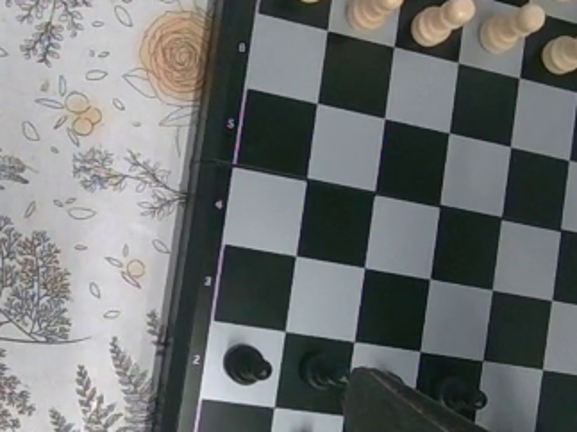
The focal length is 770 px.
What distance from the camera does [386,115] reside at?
0.35 m

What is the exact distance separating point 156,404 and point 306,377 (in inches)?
2.47

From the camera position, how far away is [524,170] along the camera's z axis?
0.37 metres

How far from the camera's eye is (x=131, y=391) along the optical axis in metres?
0.31

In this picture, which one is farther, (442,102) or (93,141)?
(442,102)

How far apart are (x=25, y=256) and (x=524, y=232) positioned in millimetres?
220

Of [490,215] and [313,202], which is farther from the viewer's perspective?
[490,215]

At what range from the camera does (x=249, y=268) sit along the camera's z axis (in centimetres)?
31.5

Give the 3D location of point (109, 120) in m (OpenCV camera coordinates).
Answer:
(-0.074, -0.039, 0.314)

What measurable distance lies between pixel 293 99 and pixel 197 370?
119 millimetres

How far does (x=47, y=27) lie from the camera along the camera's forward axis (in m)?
0.31

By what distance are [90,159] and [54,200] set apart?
0.074 feet

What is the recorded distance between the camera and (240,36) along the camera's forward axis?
32.3 cm

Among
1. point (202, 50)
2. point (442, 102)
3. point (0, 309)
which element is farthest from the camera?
point (442, 102)

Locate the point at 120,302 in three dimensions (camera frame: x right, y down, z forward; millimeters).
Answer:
(-69, 35, 309)

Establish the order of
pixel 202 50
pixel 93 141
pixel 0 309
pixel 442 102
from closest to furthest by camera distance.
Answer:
pixel 0 309 → pixel 93 141 → pixel 202 50 → pixel 442 102

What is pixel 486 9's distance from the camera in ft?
1.21

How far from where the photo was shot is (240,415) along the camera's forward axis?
30.9 centimetres

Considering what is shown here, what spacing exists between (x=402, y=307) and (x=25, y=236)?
0.16 meters

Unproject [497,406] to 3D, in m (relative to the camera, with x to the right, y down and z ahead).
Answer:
(0.091, 0.085, 0.356)

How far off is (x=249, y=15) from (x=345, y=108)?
5.6cm

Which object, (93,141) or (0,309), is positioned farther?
(93,141)

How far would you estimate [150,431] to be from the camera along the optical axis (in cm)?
30.9
